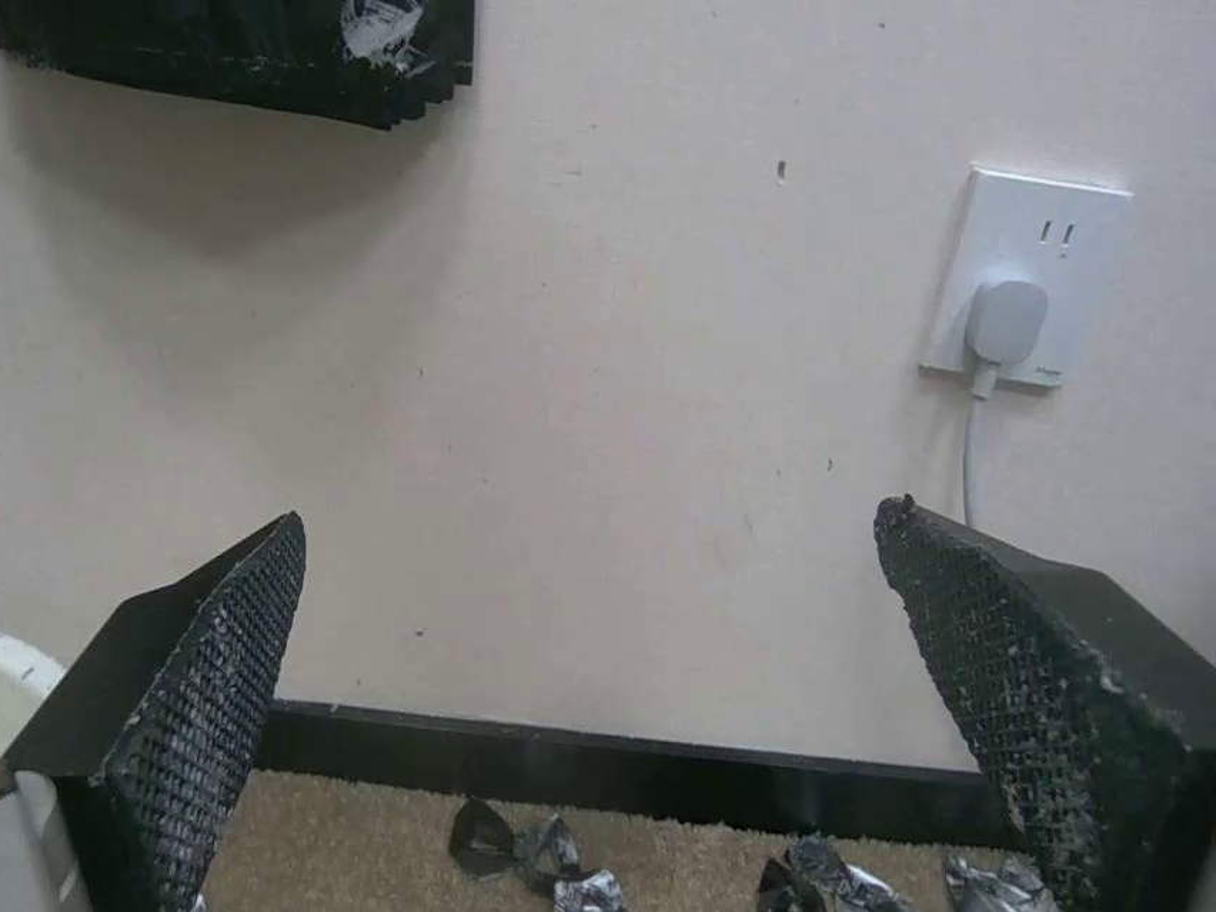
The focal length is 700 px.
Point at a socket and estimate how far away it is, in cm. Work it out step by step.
Position in the image: (1028, 270)
Edge pixels: (951, 259), (1098, 298)
Span in pixels = sqrt((1098 - 951)**2 + (298 - 259)**2) = 152 px
Physical span ~ 9.3 cm
Distance = focal length * physical span / span in pixels = 700 * 9.3 / 152 = 42.8 cm
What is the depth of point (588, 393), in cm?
45.2
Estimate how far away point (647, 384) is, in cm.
44.8
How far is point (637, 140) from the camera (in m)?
0.393
